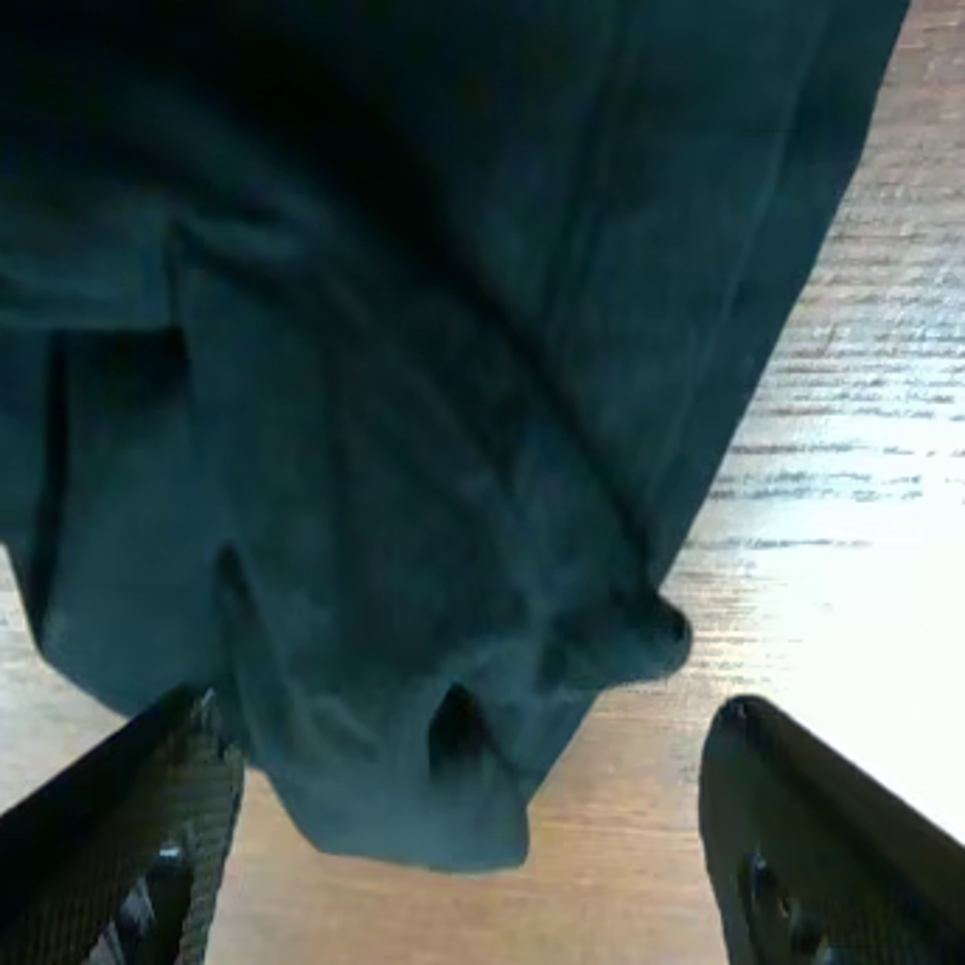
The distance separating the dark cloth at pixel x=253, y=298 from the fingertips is 3 in.
